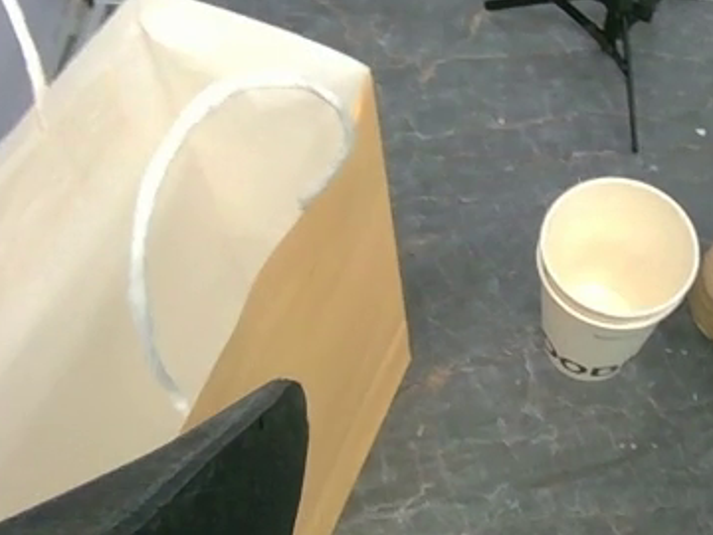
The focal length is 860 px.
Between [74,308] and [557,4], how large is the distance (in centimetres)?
49.2

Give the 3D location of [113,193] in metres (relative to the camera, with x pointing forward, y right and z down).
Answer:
(0.410, -0.105, -0.033)

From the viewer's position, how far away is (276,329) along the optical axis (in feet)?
1.075

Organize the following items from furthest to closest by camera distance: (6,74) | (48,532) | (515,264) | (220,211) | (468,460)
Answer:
1. (6,74)
2. (515,264)
3. (468,460)
4. (220,211)
5. (48,532)

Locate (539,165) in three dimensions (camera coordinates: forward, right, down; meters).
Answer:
(0.640, 0.139, -0.078)

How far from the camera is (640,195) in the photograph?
0.472 m

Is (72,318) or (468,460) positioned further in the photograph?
(468,460)

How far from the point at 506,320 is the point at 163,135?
0.260 meters

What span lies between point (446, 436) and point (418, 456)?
0.070 feet

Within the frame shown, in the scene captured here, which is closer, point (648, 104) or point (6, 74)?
point (648, 104)

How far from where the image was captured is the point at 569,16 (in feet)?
2.338

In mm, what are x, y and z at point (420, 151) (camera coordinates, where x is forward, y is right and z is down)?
(655, 50, -88)

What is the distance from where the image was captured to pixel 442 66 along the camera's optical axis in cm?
69.6

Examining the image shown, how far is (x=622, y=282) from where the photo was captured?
1.467 ft

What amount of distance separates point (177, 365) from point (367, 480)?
13.2 cm

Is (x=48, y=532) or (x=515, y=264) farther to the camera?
(x=515, y=264)

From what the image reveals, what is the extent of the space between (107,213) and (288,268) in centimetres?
13.0

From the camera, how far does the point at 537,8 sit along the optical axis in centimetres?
72.0

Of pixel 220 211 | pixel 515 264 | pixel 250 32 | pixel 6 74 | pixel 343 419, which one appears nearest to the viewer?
pixel 250 32

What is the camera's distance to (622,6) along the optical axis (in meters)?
0.629

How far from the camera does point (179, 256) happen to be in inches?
18.97

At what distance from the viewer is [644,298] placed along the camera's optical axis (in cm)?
45.1

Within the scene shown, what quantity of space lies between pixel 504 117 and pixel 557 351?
0.712ft
